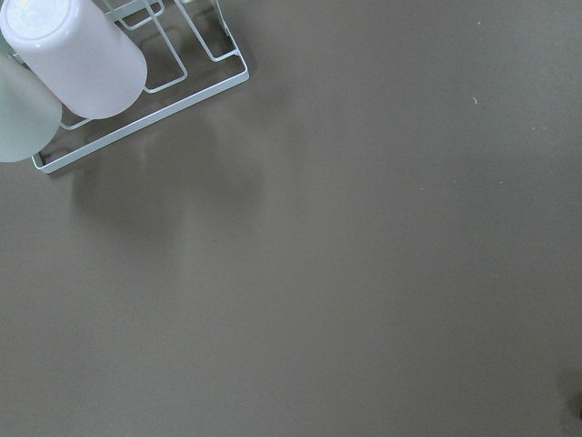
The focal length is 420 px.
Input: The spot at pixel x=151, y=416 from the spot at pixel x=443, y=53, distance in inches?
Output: 18 in
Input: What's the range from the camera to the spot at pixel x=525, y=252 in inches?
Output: 15 in
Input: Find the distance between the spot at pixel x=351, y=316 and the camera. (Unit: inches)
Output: 15 in
